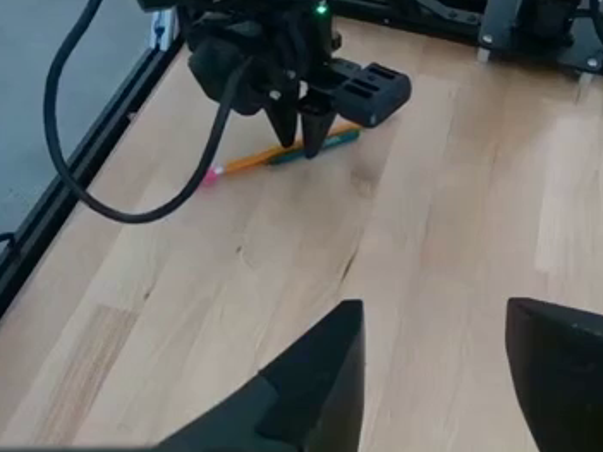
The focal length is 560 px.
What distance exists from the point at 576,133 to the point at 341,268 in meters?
0.268

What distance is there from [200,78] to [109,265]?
0.554 ft

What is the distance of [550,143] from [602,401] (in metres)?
0.480

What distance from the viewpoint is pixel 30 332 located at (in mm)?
434

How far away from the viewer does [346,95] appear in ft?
1.273

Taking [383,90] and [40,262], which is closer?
[383,90]

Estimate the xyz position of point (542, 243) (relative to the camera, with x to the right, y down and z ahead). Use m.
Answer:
(0.201, 0.014, 0.440)

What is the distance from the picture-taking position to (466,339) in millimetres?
402

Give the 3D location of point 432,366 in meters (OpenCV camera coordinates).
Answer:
(0.095, 0.103, 0.394)

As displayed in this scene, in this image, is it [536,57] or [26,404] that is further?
[536,57]

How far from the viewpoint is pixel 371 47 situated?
573mm

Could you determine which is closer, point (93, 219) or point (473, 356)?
point (473, 356)

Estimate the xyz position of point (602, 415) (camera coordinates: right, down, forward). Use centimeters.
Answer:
(3.9, 2.5, 6.7)

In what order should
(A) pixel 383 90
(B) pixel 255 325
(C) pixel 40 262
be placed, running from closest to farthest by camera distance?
(A) pixel 383 90
(B) pixel 255 325
(C) pixel 40 262

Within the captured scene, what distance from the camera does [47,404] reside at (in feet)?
1.327

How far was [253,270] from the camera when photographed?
17.60 inches

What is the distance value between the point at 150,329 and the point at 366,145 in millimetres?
239

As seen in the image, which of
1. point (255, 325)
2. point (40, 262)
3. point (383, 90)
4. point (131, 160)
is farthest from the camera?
point (131, 160)

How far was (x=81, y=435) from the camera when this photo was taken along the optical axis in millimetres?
392

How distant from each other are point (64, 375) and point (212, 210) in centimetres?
16.2

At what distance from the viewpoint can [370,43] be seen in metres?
0.576

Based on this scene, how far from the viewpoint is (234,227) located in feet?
1.540

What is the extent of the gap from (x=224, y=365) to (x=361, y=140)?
233mm
